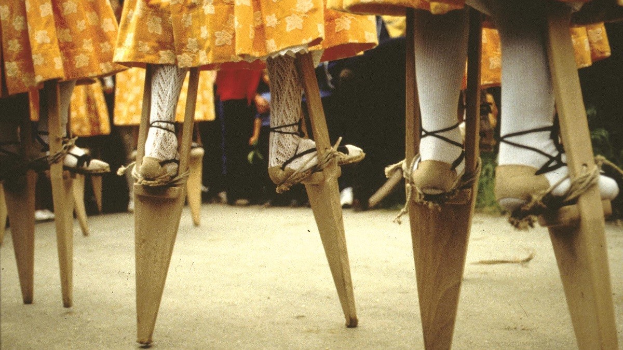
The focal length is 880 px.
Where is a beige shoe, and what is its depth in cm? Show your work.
Pixel: (309, 163)
Endpoints: (268, 175), (361, 149)
Span in pixels = sqrt((361 - 268)**2 + (175 - 149)**2) = 97 px
Physical span ~ 24.0 cm
Distance = focal length * physical span / span in pixels = 880 * 24.0 / 97 = 217.7 cm
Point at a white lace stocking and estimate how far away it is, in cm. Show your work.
Pixel: (284, 108)
Endpoints: (280, 165), (285, 55)
Span in pixels = sqrt((285 - 280)**2 + (165 - 55)**2) = 110 px
Physical span ~ 28.4 cm
Distance = focal length * physical span / span in pixels = 880 * 28.4 / 110 = 227.2 cm
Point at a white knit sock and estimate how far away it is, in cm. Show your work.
Pixel: (439, 80)
Endpoints: (439, 15), (439, 161)
Span in pixels = 161 - 15 = 146 px
Physical span ~ 28.5 cm
Distance = focal length * physical span / span in pixels = 880 * 28.5 / 146 = 171.8 cm
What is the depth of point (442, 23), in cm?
169.9
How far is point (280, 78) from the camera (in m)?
2.275
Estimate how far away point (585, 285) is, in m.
1.493
